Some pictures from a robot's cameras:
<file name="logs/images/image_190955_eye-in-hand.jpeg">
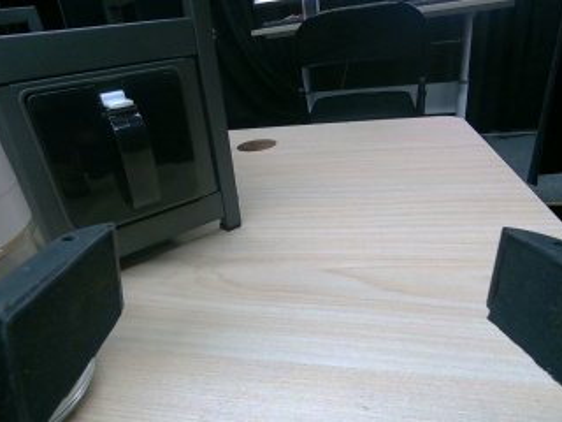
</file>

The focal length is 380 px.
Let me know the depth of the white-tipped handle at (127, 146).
274 millimeters
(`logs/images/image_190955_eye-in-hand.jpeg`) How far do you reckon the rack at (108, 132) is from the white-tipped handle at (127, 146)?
19 millimeters
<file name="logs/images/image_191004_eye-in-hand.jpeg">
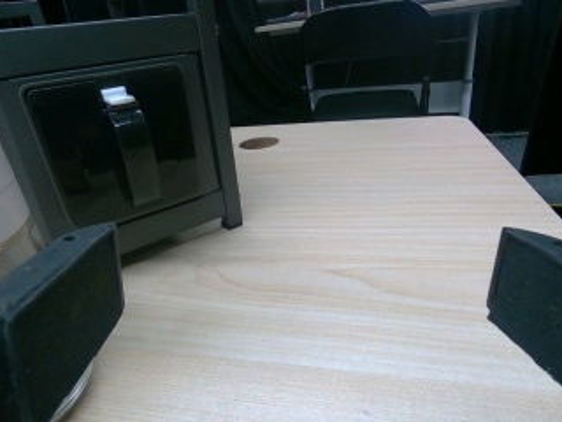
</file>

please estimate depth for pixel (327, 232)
354 millimeters
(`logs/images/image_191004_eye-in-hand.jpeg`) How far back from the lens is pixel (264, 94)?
2301 millimeters
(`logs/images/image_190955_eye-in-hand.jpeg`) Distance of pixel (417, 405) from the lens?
191 millimeters
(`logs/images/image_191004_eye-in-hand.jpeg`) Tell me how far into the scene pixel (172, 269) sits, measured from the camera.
322 millimeters
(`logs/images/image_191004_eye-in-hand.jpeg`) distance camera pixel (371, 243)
330 millimeters
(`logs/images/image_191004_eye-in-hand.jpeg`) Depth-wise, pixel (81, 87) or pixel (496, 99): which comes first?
Pixel (81, 87)
